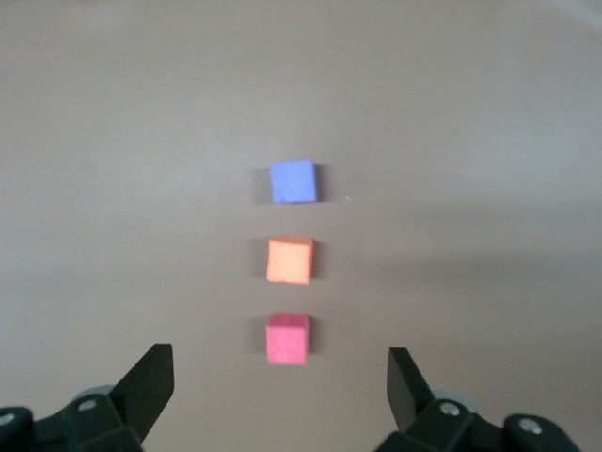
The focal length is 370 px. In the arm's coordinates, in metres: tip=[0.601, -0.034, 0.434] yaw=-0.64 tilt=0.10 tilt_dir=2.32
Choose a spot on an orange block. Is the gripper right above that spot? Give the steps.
Orange block: pixel (289, 259)
Spot straight below the gripper: (323, 248)
Gap right in the image ≈ -0.050 m
Gap up in the image ≈ -0.010 m
Image right, in the arm's axes = (cos(yaw), sin(yaw)) = (cos(-0.64), sin(-0.64)) = (0.802, -0.597)
Image up, in the arm's axes = (-sin(yaw), cos(yaw)) = (0.597, 0.802)
Move = gap right × image right + gap up × image up = -0.050 × (0.802, -0.597) + (-0.010) × (0.597, 0.802) = (-0.046, 0.022) m
Target = tip + move = (0.601, -0.034) + (-0.046, 0.022) = (0.555, -0.012) m
Distance to move = √((-0.046)² + 0.022²) = 0.051 m
Lined up (within 0.02 m)? 0.051 ≥ 0.02, so no
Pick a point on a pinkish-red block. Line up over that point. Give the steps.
Pinkish-red block: pixel (287, 330)
Spot straight below the gripper: (323, 248)
Gap right in the image ≈ -0.055 m
Gap up in the image ≈ -0.120 m
Image right, in the arm's axes = (cos(yaw), sin(yaw)) = (cos(-0.64), sin(-0.64)) = (0.802, -0.597)
Image up, in the arm's axes = (-sin(yaw), cos(yaw)) = (0.597, 0.802)
Move = gap right × image right + gap up × image up = -0.055 × (0.802, -0.597) + (-0.120) × (0.597, 0.802) = (-0.116, -0.063) m
Target = tip + move = (0.601, -0.034) + (-0.116, -0.063) = (0.485, -0.097) m
Distance to move = √((-0.116)² + (-0.063)²) = 0.132 m
Lined up before the move (within 0.02 m)? 0.132 ≥ 0.02, so no
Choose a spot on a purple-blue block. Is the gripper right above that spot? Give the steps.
Purple-blue block: pixel (293, 178)
Spot straight below the gripper: (323, 248)
Gap right in the image ≈ -0.039 m
Gap up in the image ≈ 0.111 m
Image right, in the arm's axes = (cos(yaw), sin(yaw)) = (cos(-0.64), sin(-0.64)) = (0.802, -0.597)
Image up, in the arm's axes = (-sin(yaw), cos(yaw)) = (0.597, 0.802)
Move = gap right × image right + gap up × image up = -0.039 × (0.802, -0.597) + 0.111 × (0.597, 0.802) = (0.035, 0.112) m
Target = tip + move = (0.601, -0.034) + (0.035, 0.112) = (0.636, 0.078) m
Distance to move = √(0.035² + 0.112²) = 0.117 m
Lined up (within 0.02 m)? 0.117 ≥ 0.02, so no
